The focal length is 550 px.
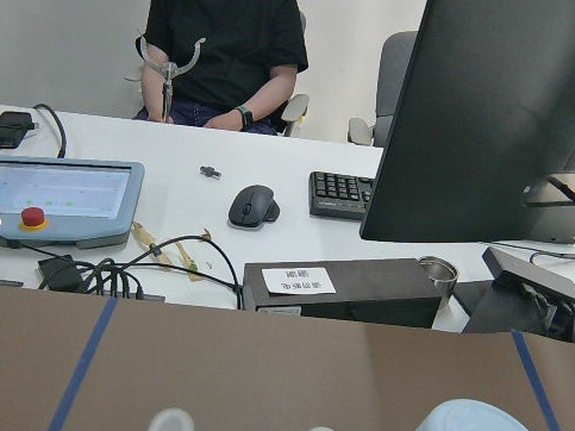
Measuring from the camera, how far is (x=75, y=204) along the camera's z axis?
0.801 m

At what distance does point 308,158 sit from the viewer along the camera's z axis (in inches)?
43.25

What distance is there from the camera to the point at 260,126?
167.9 centimetres

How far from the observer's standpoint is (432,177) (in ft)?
1.893

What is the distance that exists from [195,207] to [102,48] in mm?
1689

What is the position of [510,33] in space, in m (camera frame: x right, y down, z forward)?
(0.197, -0.161, 0.500)

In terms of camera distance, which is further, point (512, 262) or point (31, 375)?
point (512, 262)

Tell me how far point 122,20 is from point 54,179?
1.599 meters

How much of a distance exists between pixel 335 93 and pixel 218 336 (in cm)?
203.2

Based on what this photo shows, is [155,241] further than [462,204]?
Yes

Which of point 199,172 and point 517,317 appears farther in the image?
point 199,172

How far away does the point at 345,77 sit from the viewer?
2377 millimetres

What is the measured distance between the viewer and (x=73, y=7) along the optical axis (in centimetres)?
222.3

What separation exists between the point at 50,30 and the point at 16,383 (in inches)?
85.90

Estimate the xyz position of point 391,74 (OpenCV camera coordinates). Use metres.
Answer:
(0.310, -0.423, 1.682)

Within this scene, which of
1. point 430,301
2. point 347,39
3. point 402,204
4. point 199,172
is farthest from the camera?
point 347,39

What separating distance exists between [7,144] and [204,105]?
791mm

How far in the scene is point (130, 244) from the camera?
0.777 meters

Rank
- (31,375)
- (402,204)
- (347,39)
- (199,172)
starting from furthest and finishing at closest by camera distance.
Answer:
(347,39) → (199,172) → (402,204) → (31,375)

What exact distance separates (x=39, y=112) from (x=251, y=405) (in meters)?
0.905

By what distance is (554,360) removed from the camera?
0.527 meters

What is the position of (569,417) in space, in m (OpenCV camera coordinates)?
(0.242, 0.173, 0.470)

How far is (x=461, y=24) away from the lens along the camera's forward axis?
48.5 centimetres
